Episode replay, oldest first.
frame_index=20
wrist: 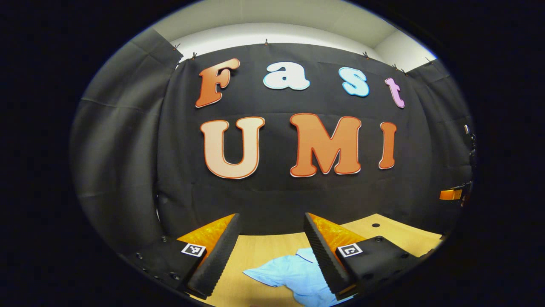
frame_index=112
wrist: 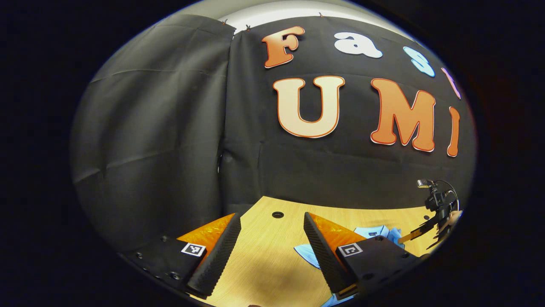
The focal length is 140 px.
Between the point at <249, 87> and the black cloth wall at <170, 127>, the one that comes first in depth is the black cloth wall at <170, 127>.
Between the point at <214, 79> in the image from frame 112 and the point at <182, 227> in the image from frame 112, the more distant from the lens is the point at <214, 79> in the image from frame 112.
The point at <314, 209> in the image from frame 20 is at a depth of 637 millimetres.
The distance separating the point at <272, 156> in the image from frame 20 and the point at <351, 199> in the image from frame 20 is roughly 517 millimetres.
